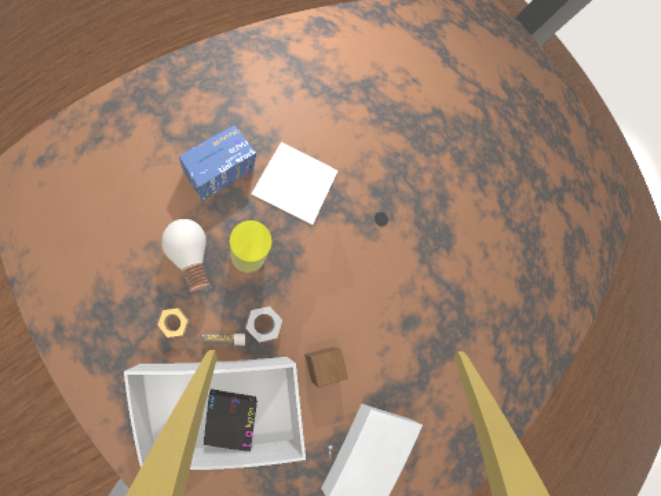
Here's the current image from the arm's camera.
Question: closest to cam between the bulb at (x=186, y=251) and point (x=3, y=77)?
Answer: the bulb at (x=186, y=251)

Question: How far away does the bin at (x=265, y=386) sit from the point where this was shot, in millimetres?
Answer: 362 millimetres

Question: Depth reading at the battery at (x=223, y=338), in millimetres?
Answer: 351 millimetres

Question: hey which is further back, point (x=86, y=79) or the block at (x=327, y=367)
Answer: point (x=86, y=79)

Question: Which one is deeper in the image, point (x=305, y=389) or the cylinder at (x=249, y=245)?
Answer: point (x=305, y=389)

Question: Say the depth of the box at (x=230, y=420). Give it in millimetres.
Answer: 318 millimetres

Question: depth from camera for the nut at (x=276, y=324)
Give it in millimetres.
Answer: 366 millimetres

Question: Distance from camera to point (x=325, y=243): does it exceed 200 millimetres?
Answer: yes

